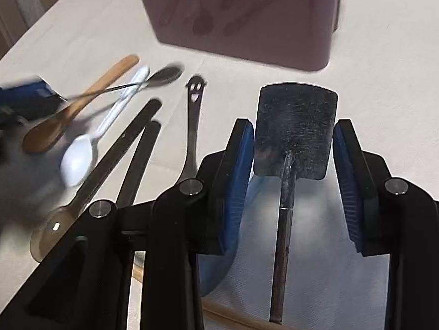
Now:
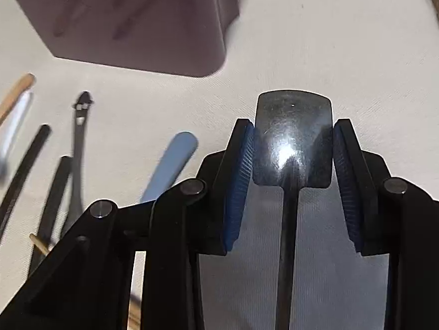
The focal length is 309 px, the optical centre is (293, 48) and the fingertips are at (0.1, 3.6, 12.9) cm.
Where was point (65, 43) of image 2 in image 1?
[171, 32]
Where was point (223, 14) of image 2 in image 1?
[333, 24]
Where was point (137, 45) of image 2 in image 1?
[247, 41]
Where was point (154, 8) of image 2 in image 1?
[267, 12]
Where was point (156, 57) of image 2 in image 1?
[267, 52]
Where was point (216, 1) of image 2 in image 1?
[334, 13]
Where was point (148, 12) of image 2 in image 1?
[261, 14]
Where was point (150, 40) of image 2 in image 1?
[261, 38]
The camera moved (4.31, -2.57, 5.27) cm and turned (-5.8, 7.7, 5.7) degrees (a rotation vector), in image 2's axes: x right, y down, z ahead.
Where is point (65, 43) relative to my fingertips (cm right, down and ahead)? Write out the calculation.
Same point in image 1: (171, 32)
Lens distortion: too large to triangulate
Estimated depth ≈ 20.3 cm
Right of the camera ≈ -18.7 cm
Down from the camera ≈ -0.4 cm
Offset = (right, down, depth) - fingertips = (-18.7, -0.4, 20.3) - (0.1, 3.6, 12.9) = (-18.8, -4.0, 7.4) cm
Between the fingers? no
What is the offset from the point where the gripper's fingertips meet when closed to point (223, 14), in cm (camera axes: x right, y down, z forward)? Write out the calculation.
Same point in image 1: (333, 24)
Lens distortion: small
With the camera's turn undone = (333, 24) rotated by (5.8, -7.7, -5.7) degrees = (287, -9)
Shift in x = 287 - 223 = 64 px
Pixels from centre = 287 - 293 = -6 px
Depth = (focal length × move right - pixels from centre × move ahead) / shift = (309 × 4.31 - (-6) × 5.27) / 64 = (1331.79 - (-31.62)) / 64 = 1363.41 / 64 = 21.3 cm
Right of the camera = (x - centre x) × depth / focal length = (223 - 293) × 21.3 / 309 = -4.8 cm
Down from the camera = (y - centre y) × depth / focal length = (14 - 48) × 21.3 / 309 = -2.3 cm
Offset = (right, down, depth) - fingertips = (-4.8, -2.3, 21.3) - (0.1, 3.6, 12.9) = (-4.9, -5.9, 8.4) cm
Between the fingers? no
